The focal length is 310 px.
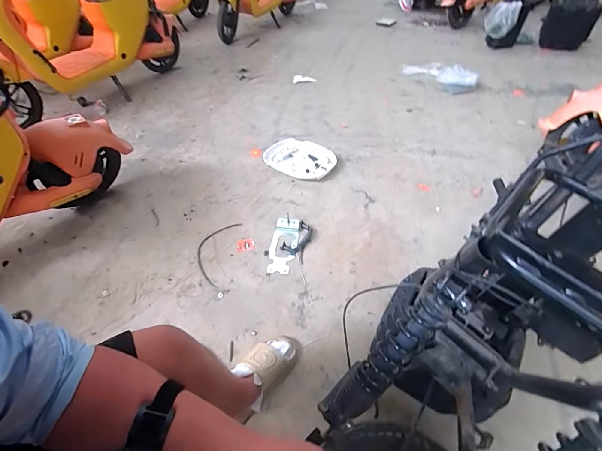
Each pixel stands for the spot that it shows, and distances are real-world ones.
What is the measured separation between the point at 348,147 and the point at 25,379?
5.285ft

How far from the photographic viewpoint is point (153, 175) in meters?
1.530

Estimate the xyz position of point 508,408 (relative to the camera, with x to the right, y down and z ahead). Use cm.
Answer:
(51.2, 45.2, 77.0)

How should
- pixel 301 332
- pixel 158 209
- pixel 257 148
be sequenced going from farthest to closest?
1. pixel 257 148
2. pixel 158 209
3. pixel 301 332

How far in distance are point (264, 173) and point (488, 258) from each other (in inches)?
51.62

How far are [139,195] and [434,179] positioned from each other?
1.363m

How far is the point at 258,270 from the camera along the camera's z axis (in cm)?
113.8

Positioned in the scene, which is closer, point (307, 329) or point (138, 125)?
point (307, 329)

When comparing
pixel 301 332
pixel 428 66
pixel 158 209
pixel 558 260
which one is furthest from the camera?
pixel 428 66

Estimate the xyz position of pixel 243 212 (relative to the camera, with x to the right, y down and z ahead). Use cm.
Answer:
(-25.1, -5.5, 135.1)

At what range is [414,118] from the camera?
6.209 feet

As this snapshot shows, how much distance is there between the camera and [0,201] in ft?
3.043

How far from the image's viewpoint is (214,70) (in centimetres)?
238.2

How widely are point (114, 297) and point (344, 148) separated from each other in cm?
126.9

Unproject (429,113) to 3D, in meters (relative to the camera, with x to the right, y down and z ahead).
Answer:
(0.792, -0.690, 1.927)

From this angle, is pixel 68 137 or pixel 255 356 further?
pixel 68 137

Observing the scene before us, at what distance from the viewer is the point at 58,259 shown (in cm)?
118.8

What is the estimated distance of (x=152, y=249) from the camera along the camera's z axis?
1213 mm

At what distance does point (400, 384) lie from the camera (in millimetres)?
843

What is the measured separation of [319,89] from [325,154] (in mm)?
896

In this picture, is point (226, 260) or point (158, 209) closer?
point (226, 260)

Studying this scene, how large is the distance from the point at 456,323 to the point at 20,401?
64.0 cm

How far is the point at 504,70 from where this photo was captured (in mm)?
2183
